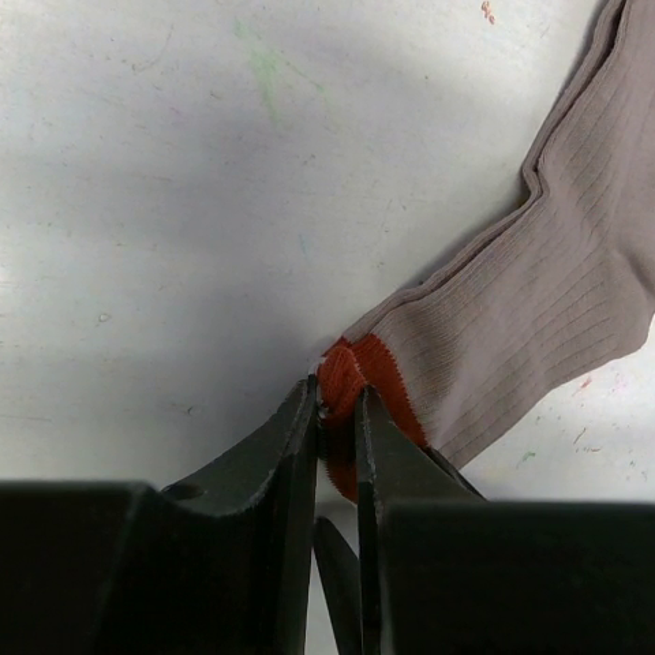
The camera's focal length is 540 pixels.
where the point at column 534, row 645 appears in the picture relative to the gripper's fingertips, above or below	below
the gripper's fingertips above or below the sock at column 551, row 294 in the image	below
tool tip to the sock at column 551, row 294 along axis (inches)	2.0
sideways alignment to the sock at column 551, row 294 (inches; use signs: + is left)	-2.9
